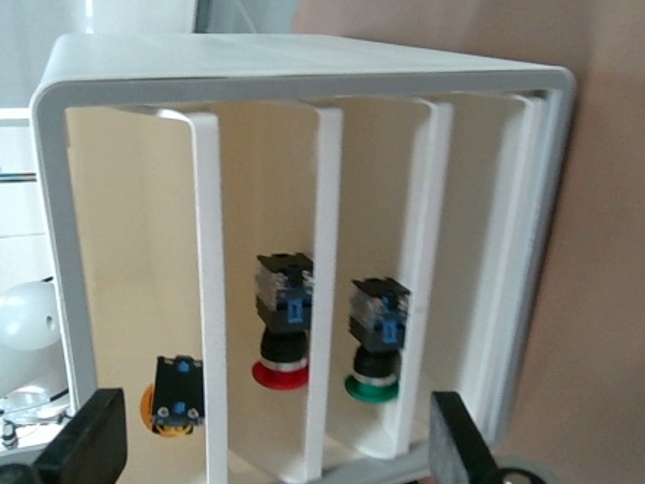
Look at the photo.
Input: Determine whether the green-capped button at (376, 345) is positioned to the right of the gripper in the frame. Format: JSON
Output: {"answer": true}
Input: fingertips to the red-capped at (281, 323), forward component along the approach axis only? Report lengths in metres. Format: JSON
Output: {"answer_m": 0.165}
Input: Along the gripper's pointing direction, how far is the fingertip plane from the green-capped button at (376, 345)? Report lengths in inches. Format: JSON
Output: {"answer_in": 7.7}
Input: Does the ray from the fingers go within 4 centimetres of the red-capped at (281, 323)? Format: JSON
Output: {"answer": true}
